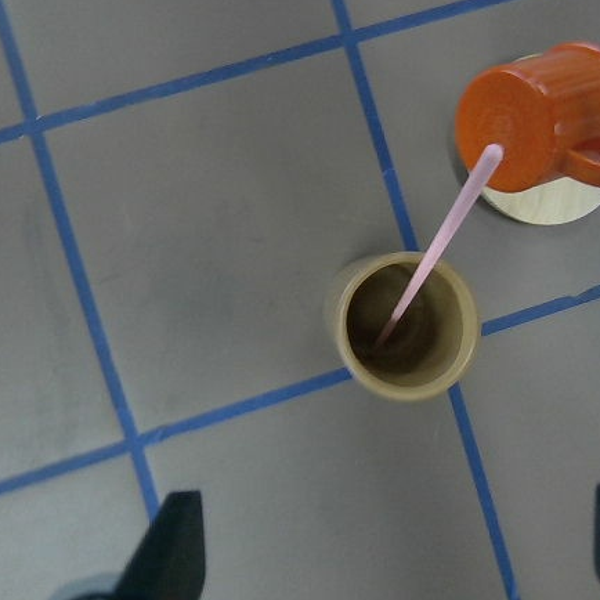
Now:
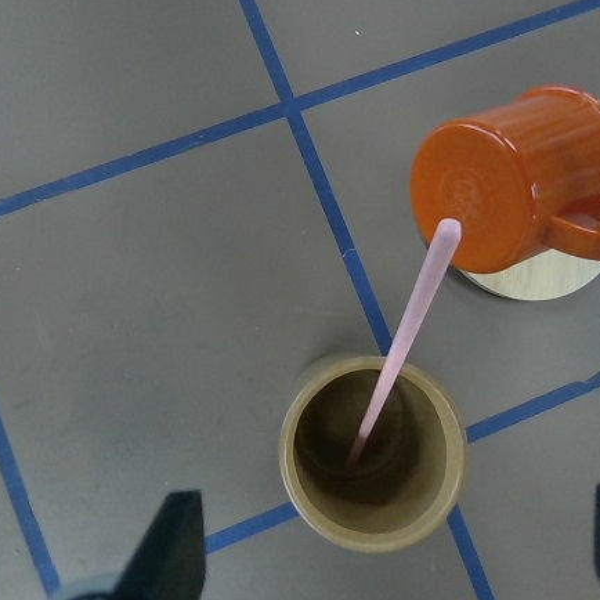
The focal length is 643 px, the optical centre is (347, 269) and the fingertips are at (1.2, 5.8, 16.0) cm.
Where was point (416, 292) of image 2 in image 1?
[460, 200]
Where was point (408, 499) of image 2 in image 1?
[426, 368]
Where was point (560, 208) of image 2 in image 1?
[575, 144]
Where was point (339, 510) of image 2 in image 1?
[373, 371]
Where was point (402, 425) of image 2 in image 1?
[422, 317]
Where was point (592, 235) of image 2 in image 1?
[598, 168]
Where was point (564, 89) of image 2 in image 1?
[588, 46]
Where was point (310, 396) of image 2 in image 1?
[361, 280]
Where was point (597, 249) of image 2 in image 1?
out of view
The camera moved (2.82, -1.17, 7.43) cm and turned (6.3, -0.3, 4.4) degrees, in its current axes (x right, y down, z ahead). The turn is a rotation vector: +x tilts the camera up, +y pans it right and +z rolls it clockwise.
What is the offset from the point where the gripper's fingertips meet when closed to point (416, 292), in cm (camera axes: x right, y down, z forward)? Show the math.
Match in image 1: (460, 200)
Lens distortion: small
With the camera's turn undone = (460, 200) rotated by (-6.3, 0.3, -4.4) degrees = (460, 262)
Parallax in x = 460 − 416 = 44 px
Pixels from centre = 460 − 347 = 113 px
Depth = (focal length × move right − pixels from centre × move ahead) / parallax = (643 × 2.82 − 113 × 7.43) / 44 = (1813.26 − 839.59) / 44 = 973.67 / 44 = 22.1 cm
Right of the camera = (x − centre x) × depth / focal length = (416 − 347) × 22.1 / 643 = 2.4 cm
Down from the camera = (y − centre y) × depth / focal length = (292 − 269) × 22.1 / 643 = 0.8 cm
From the fingertips = (right, down, depth) − fingertips = (2.4, 0.8, 22.1) − (1.2, 5.8, 16.0) = (1.2, -5.0, 6.1) cm
Would closing now pinch that exact spot? no
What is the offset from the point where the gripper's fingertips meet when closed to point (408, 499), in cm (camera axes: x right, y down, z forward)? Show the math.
Match in image 1: (426, 368)
Lens distortion: small
With the camera's turn undone = (426, 368) rotated by (-6.3, 0.3, -4.4) degrees = (442, 435)
Parallax in y = 435 − 499 = -64 px
Pixels from centre = 435 − 269 = 166 px
Depth = (focal length × move down − pixels from centre × move ahead) / parallax = (643 × (-1.17) − 166 × 7.43) / (-64) = (-752.31 − 1233.38) / (-64) = -1985.69 / (-64) = 31.0 cm
Right of the camera = (x − centre x) × depth / focal length = (408 − 347) × 31.0 / 643 = 2.9 cm
Down from the camera = (y − centre y) × depth / focal length = (499 − 269) × 31.0 / 643 = 11.1 cm
From the fingertips = (right, down, depth) − fingertips = (2.9, 11.1, 31.0) − (1.2, 5.8, 16.0) = (1.7, 5.3, 15.0) cm
Would closing now pinch that exact spot? no
